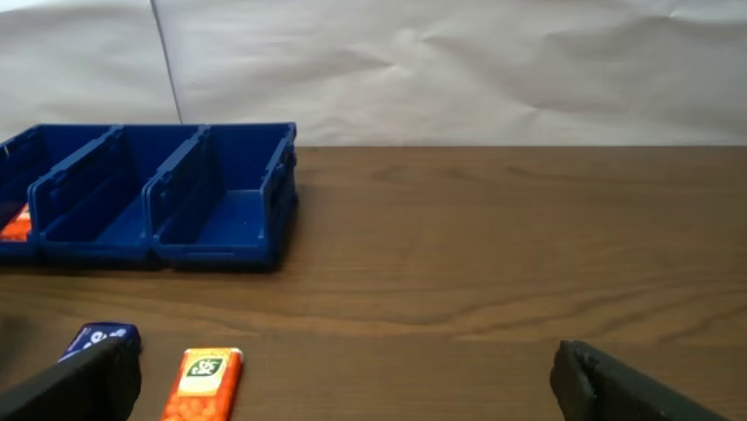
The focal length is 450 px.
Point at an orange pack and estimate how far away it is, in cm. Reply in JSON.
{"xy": [14, 234], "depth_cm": 41.5}
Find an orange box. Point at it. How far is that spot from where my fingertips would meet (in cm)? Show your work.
Where the fingertips would meet: at (351, 342), depth ≈ 9.9 cm
Orange box: at (195, 414), depth ≈ 25.3 cm
Ahead = object depth - fingertip depth = 25.3 - 9.9 = 15.4 cm
Right of the fingertips ≈ -8.8 cm
Down from the fingertips ≈ 8.9 cm
Straight-line distance = √(ahead² + right² + down²) = √(15.4² + (-8.8)² + 8.9²) = 19.8 cm
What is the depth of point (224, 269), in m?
0.39
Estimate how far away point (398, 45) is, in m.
0.53
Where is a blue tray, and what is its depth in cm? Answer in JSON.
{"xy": [175, 194], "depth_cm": 39.0}
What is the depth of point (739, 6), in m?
0.50
